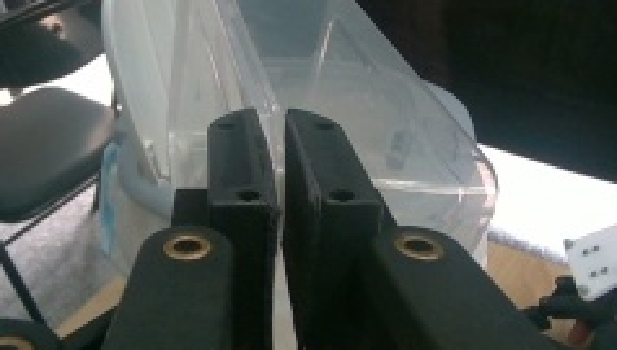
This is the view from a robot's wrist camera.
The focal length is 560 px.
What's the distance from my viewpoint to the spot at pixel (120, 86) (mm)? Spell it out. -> two hundred fifty-nine millimetres
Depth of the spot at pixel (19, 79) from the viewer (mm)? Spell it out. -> eight hundred sixty-four millimetres
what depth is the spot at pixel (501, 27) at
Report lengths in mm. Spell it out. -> one thousand three hundred two millimetres
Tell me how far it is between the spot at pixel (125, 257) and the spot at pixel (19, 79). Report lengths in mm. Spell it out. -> six hundred seventy-three millimetres
